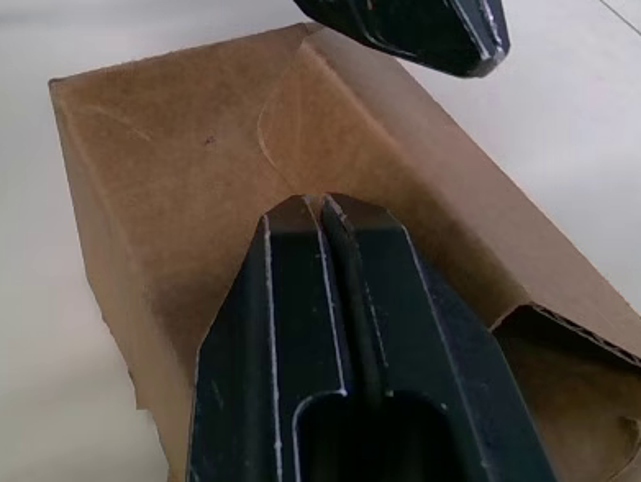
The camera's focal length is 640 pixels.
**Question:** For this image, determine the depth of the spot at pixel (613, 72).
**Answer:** 244 mm

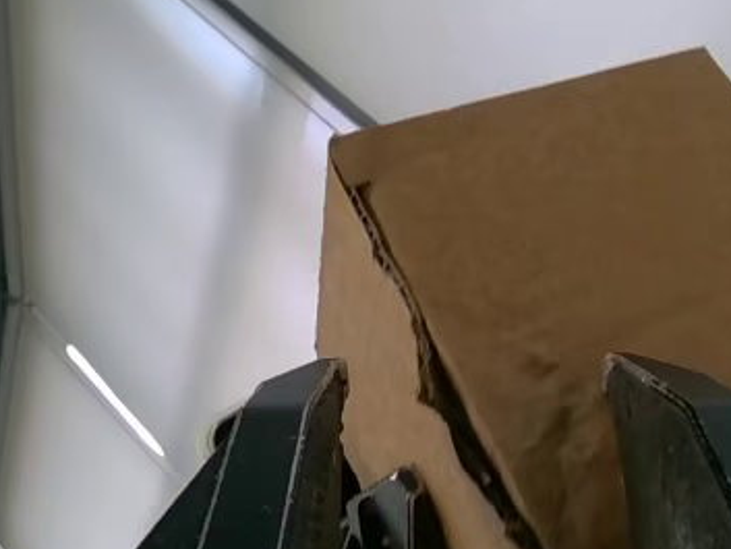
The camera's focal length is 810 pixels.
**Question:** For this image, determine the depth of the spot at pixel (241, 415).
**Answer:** 79 mm

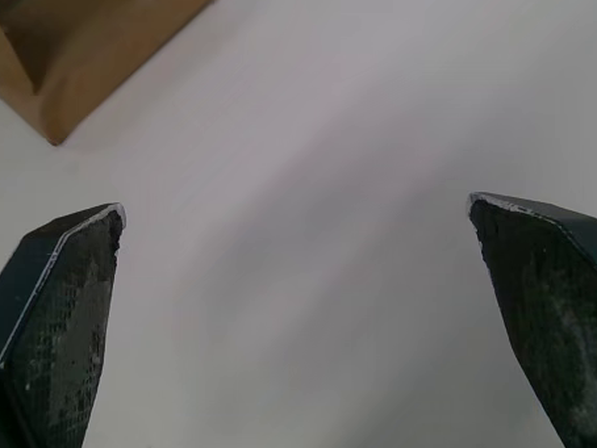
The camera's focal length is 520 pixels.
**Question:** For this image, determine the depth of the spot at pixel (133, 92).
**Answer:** 203 mm

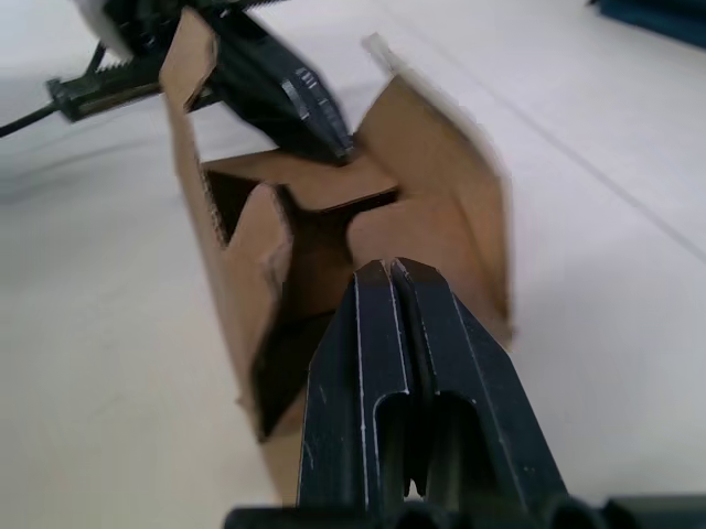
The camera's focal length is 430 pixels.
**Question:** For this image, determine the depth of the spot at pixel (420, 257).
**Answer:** 124 mm

